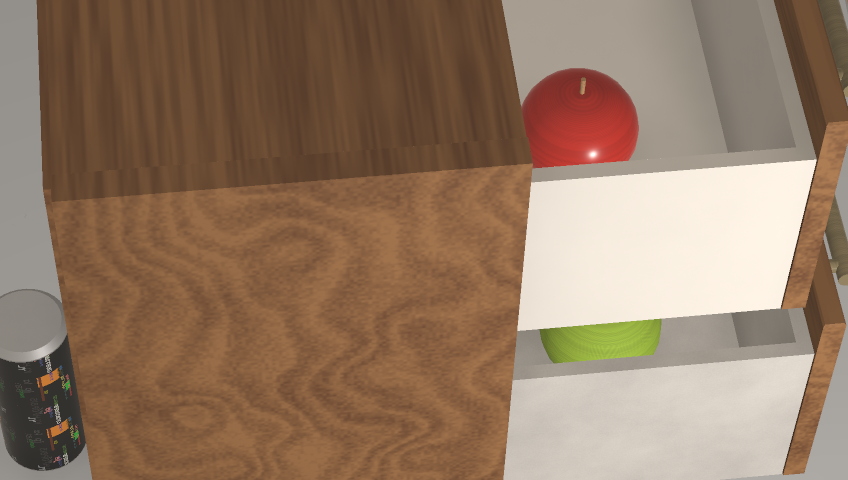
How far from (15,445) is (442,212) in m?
0.542

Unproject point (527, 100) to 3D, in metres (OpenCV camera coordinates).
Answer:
(0.052, -0.071, 1.238)

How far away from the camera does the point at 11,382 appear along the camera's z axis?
4.821ft

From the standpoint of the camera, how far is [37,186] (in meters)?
1.690

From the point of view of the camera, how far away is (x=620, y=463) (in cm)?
132.6

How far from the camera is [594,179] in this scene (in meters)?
1.117

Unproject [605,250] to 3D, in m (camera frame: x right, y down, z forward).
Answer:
(0.086, 0.005, 1.163)

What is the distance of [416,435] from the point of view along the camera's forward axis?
1232 millimetres

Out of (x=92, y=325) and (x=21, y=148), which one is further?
(x=21, y=148)

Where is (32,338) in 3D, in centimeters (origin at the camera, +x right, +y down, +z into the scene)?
(-23.3, 5.9, 145.4)

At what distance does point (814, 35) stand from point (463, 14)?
0.164 m

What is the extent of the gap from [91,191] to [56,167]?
2.1 cm

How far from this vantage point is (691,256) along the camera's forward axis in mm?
1176

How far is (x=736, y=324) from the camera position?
1405 mm

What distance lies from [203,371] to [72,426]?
0.387 meters

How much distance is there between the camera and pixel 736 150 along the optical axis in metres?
1.255

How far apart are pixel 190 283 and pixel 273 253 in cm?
4.2

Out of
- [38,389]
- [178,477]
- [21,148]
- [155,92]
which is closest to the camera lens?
[155,92]

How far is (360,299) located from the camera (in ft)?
3.706

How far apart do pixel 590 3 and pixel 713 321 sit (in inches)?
8.16

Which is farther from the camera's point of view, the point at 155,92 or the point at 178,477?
the point at 178,477

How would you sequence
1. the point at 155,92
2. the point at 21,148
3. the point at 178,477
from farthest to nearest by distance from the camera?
the point at 21,148
the point at 178,477
the point at 155,92

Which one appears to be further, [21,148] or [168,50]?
[21,148]
